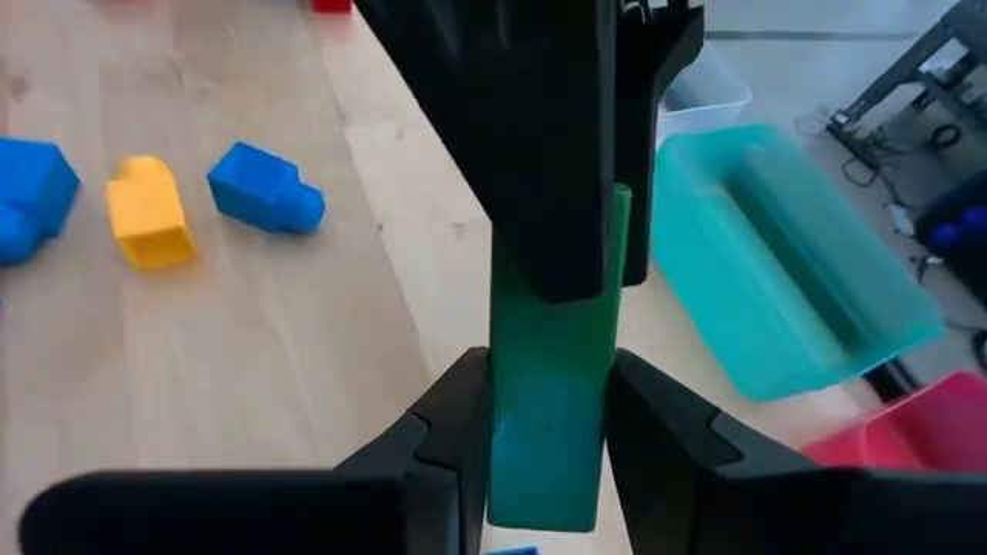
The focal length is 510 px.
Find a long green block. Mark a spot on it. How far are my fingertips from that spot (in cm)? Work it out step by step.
Where the fingertips would meet: at (546, 365), depth ≈ 10.9 cm
Long green block: at (552, 339), depth ≈ 9.0 cm
Forward = object depth − fingertip depth = 9.0 − 10.9 = -1.9 cm
Right of the fingertips ≈ -0.1 cm
Down from the fingertips ≈ -0.8 cm
Straight-line distance = √(forward² + right² + down²) = √((-1.9)² + (-0.1)² + (-0.8)²) = 2.1 cm
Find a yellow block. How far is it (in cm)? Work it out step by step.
Location: (148, 224)
Opposite edges: (129, 157), (162, 265)
Size in pixels = √((162 − 129)² + (265 − 157)²) = 113 px
Real size ≈ 5.9 cm
Depth = focal length × real size / size in pixels = 510 × 5.9 / 113 = 26.6 cm
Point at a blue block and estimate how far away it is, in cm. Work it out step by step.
Location: (262, 195)
Opposite edges: (252, 224), (281, 159)
Size in pixels = √((281 − 252)² + (224 − 159)²) = 71 px
Real size ≈ 4.1 cm
Depth = focal length × real size / size in pixels = 510 × 4.1 / 71 = 29.5 cm
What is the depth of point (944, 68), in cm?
212.7
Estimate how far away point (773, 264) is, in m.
0.394
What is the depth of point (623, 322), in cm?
33.0
